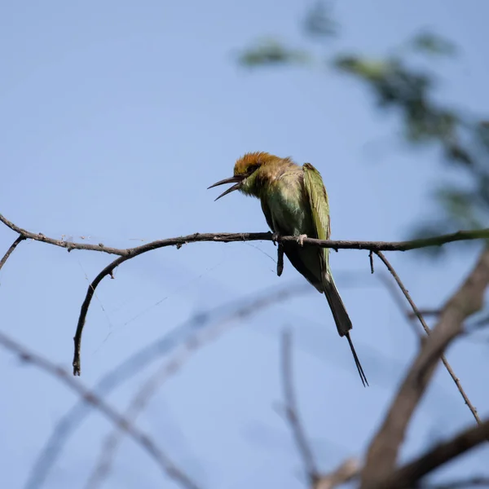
please estimate depth for the bird about 81.1 cm
please estimate depth for the surface at (381,69) about 42.9 cm
please estimate depth for the surface at (408,384) about 41.1 cm
please estimate depth for the surface at (469,310) about 42.7 cm
please estimate depth for the surface at (416,112) about 42.8 cm
Give me the direct distance from the surface at (408,384) to the bird at (297,220). about 40.7 cm
